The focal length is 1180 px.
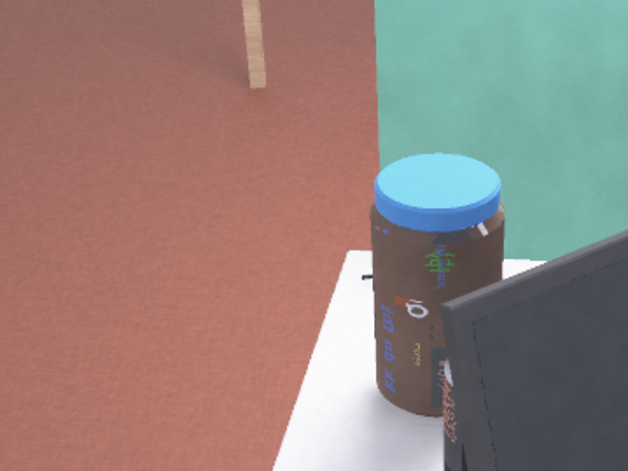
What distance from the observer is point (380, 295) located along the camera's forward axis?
698 millimetres

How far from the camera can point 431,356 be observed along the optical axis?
694 mm

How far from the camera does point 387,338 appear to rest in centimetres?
70.7

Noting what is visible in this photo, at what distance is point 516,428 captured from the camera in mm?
479
